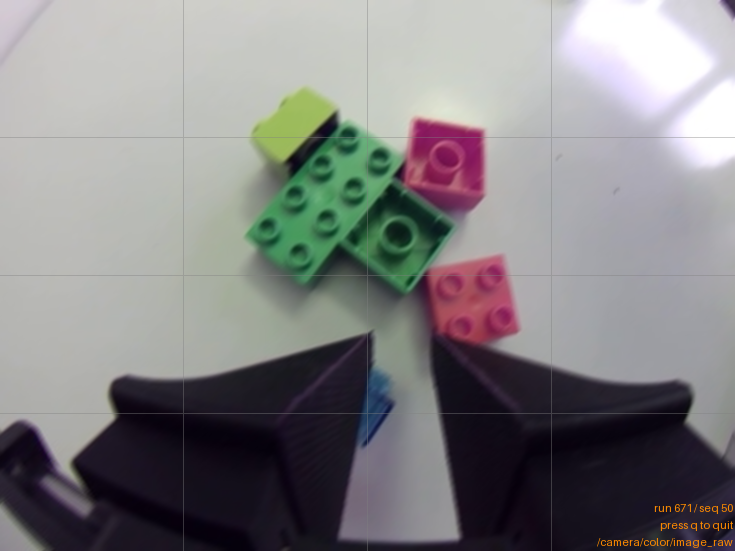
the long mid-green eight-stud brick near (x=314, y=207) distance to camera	13.0 centimetres
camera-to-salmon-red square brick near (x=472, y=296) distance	12.5 centimetres
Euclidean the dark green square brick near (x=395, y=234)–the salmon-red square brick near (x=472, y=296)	3.7 centimetres
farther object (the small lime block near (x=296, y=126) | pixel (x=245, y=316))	Pixel (x=245, y=316)
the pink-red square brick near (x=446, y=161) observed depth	13.5 centimetres
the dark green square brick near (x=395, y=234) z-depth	13.1 centimetres
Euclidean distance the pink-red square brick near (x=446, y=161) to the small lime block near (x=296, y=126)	6.2 centimetres
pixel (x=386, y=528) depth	13.0 centimetres
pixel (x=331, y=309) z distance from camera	14.4 centimetres
